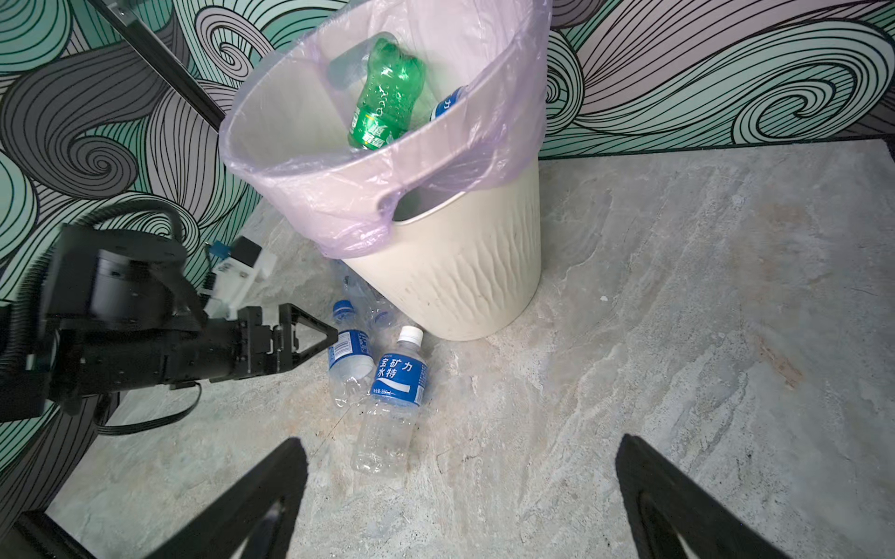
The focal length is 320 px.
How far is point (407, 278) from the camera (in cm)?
27.5
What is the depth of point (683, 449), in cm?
30.6
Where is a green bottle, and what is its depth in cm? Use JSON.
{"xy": [396, 71], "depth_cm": 34.0}
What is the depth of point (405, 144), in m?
0.18
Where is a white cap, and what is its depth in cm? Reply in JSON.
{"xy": [411, 334], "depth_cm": 41.3}
